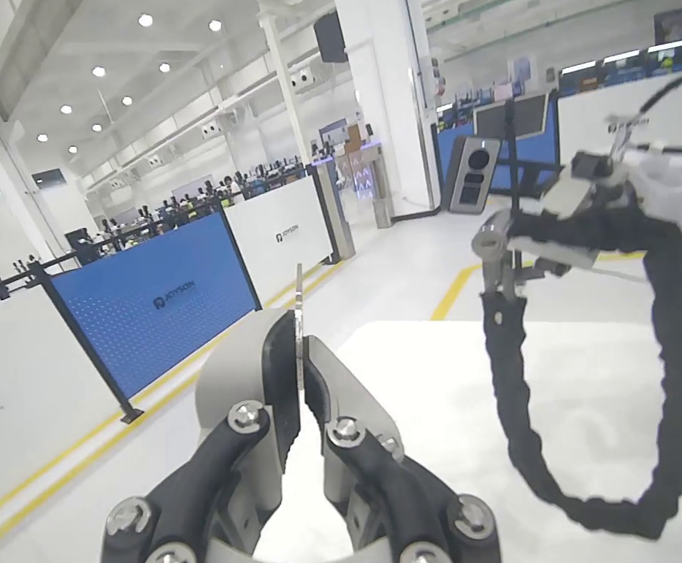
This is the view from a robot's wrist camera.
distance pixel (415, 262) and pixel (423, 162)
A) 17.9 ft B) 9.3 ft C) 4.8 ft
C) 4.8 ft
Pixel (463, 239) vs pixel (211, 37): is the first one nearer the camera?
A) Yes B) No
A) Yes
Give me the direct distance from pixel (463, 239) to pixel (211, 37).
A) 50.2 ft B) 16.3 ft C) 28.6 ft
B) 16.3 ft
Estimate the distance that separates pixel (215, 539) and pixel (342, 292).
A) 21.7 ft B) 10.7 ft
B) 10.7 ft
